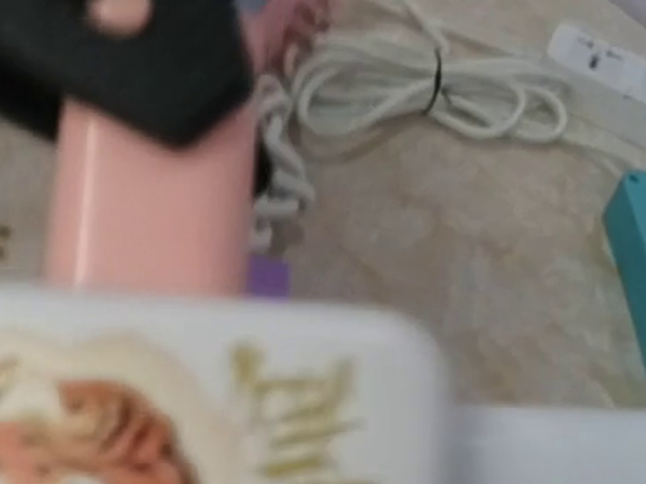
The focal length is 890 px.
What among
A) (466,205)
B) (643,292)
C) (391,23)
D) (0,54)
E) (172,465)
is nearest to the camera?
(172,465)

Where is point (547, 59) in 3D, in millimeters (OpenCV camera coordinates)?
(140, -112, 538)

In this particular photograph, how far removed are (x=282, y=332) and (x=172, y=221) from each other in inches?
1.08

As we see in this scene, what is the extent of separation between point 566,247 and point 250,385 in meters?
0.406

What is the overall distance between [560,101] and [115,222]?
45.1 centimetres

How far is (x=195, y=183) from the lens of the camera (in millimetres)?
112

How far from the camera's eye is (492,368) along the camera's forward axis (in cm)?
40.7

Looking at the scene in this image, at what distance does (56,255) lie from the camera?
0.353 feet

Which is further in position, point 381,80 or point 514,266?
point 381,80

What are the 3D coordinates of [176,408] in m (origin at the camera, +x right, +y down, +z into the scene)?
(-0.014, 0.017, 0.087)

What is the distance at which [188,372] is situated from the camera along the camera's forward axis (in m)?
0.088

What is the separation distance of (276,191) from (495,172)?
0.148m

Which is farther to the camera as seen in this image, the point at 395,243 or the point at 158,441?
the point at 395,243

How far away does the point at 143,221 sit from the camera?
0.359 feet

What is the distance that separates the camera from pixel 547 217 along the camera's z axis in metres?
0.483

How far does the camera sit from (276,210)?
402 mm

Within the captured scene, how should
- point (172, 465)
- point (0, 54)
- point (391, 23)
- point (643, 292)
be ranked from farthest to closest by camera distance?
point (391, 23) → point (643, 292) → point (0, 54) → point (172, 465)

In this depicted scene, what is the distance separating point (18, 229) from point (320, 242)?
0.483 feet

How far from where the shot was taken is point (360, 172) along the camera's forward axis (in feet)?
1.564

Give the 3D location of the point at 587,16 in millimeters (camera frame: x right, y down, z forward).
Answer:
(198, -166, 638)

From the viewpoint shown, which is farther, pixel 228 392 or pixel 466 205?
pixel 466 205

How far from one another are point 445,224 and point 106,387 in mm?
388

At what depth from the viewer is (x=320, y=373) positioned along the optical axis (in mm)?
90
